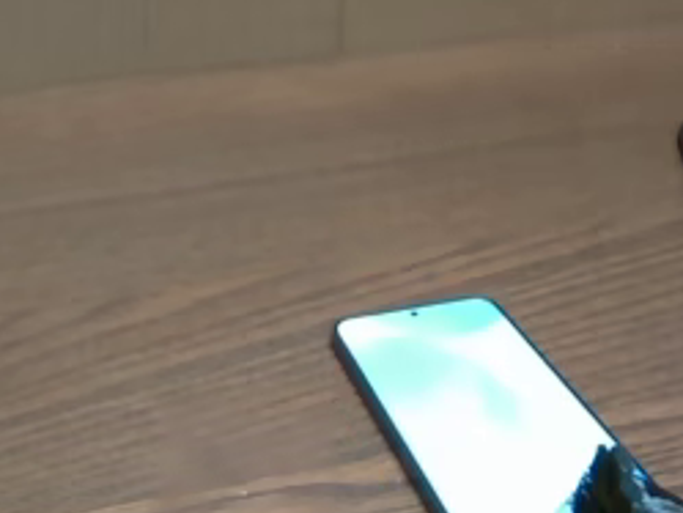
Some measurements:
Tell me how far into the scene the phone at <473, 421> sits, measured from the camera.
~34.4 cm
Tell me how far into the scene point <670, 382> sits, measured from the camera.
~38.9 cm
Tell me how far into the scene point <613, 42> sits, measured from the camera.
~72.0 cm
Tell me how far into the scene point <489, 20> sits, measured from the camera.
~70.2 cm
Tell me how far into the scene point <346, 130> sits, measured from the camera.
~55.9 cm
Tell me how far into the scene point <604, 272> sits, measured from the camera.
~45.1 cm
